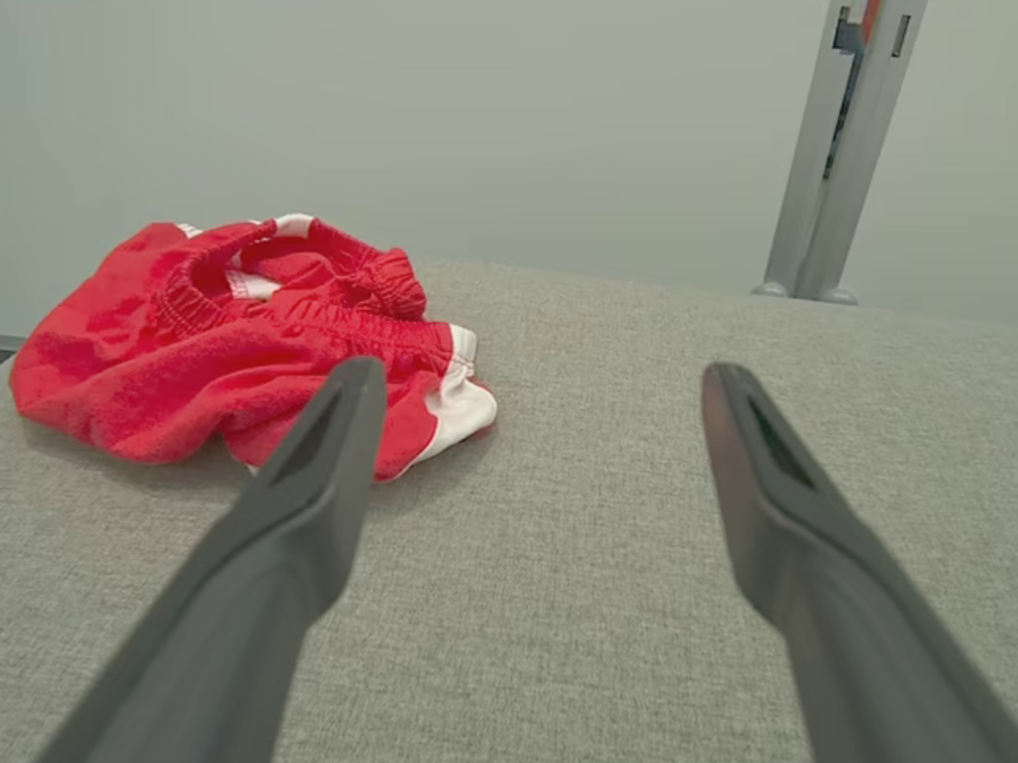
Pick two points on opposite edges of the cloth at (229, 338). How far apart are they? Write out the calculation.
Real span ≈ 18.1 cm
Edge pixels: (42, 325), (472, 357)
Span in pixels = sqrt((472 - 42)^2 + (357 - 325)^2) = 431 px
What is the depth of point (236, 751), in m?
0.065
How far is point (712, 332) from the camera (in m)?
0.401
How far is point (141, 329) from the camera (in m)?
0.307
